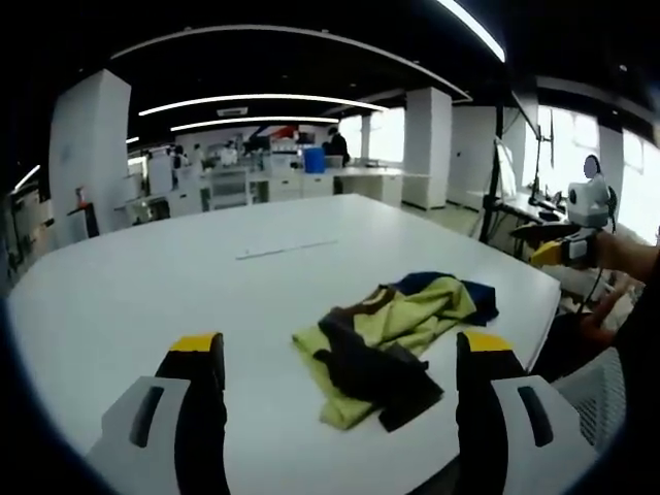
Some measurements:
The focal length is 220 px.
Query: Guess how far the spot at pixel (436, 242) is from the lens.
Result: Depth: 0.65m.
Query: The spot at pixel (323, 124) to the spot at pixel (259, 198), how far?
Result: Around 4.74m, point to point.
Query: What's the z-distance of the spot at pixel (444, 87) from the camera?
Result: Somewhere near 3.34m.
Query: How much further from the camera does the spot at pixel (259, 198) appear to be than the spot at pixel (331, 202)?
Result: The gap is 1.40m.
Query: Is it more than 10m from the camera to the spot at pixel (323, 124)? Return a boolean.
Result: False
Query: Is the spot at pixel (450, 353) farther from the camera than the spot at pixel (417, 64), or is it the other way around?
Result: I think the spot at pixel (417, 64).
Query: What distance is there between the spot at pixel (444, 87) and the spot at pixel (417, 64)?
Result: Close to 1.23m.
